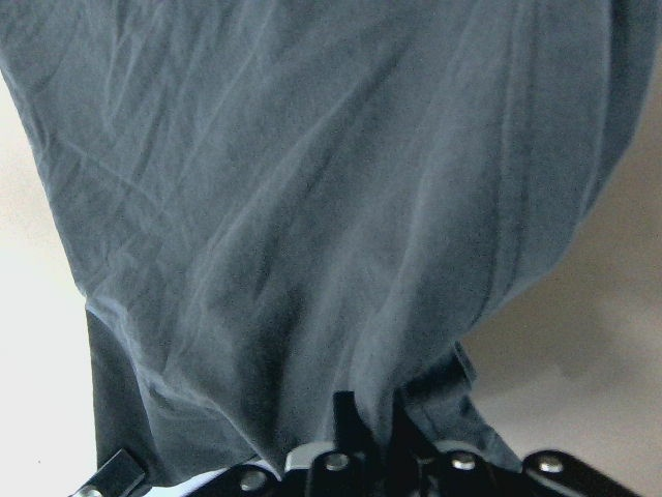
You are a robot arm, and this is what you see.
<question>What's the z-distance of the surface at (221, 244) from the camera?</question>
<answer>Close to 9.1 in.</answer>
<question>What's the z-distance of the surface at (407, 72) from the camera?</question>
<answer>Close to 7.6 in.</answer>
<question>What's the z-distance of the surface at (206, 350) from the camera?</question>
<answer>Close to 9.0 in.</answer>
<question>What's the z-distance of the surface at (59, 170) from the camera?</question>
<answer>Close to 12.0 in.</answer>
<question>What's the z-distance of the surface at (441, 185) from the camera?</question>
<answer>Close to 6.5 in.</answer>
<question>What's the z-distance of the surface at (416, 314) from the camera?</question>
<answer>Close to 6.1 in.</answer>
